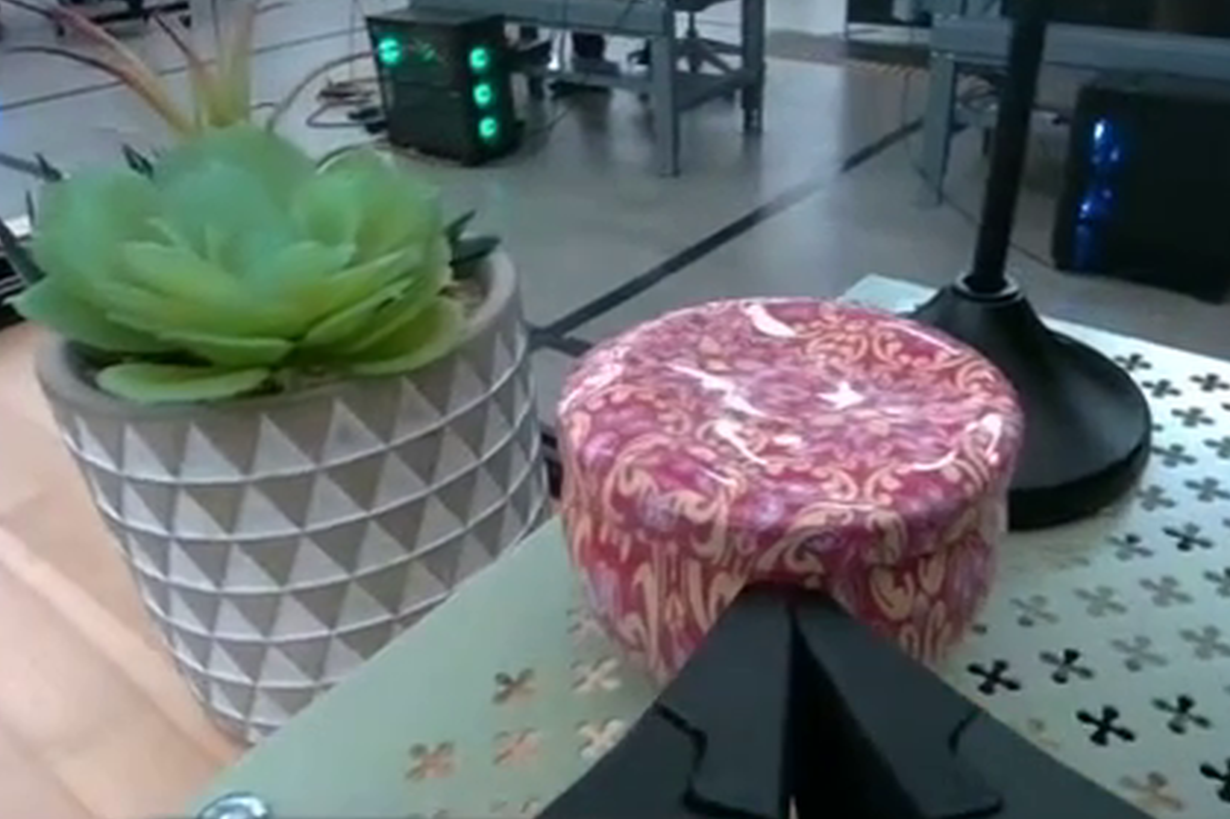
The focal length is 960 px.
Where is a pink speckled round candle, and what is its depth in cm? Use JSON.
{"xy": [788, 430], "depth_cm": 11.9}
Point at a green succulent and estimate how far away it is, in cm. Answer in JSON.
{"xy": [233, 265], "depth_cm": 21.5}
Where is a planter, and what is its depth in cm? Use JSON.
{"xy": [306, 512], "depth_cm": 24.0}
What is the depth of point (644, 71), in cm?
367.1
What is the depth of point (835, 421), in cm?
12.1
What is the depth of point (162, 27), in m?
4.70
